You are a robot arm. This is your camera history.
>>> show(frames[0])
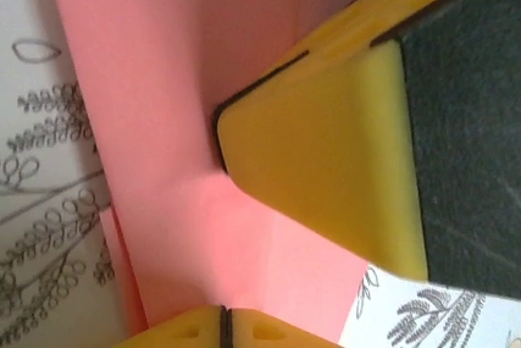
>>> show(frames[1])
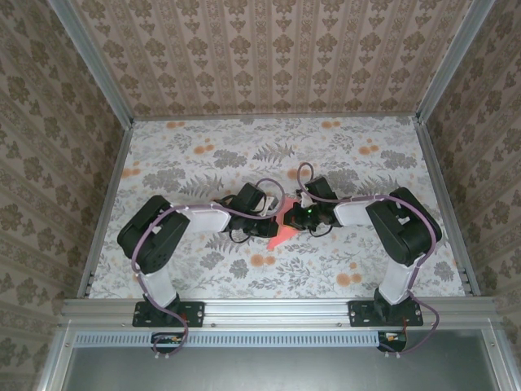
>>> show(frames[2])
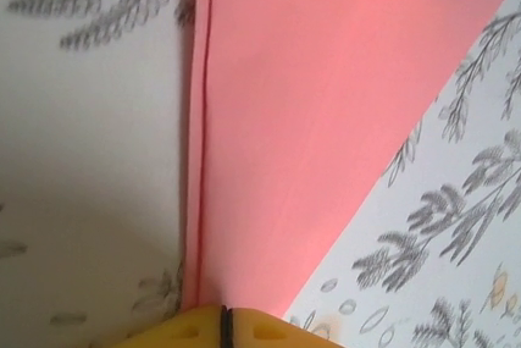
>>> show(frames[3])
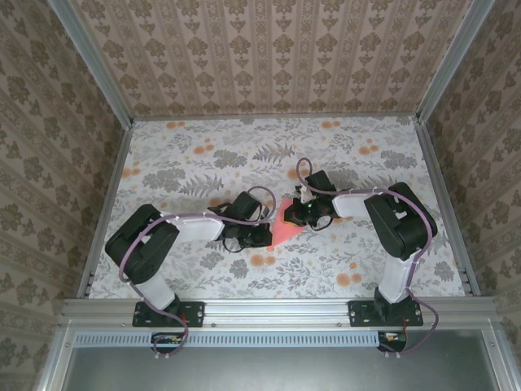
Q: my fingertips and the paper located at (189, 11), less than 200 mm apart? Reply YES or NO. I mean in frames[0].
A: YES.
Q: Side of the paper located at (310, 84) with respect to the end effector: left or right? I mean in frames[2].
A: Right.
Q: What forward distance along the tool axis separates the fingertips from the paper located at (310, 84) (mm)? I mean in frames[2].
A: ~19 mm.
